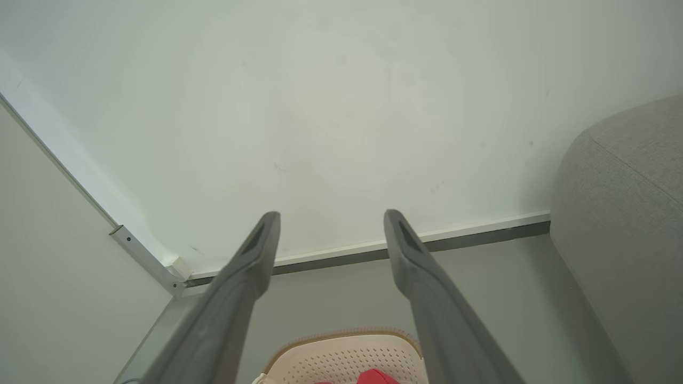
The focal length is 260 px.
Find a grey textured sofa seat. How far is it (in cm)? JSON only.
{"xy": [617, 198], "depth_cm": 28.8}
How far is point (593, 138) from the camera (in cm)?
34.9
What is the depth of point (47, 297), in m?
0.556
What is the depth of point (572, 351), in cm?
39.9
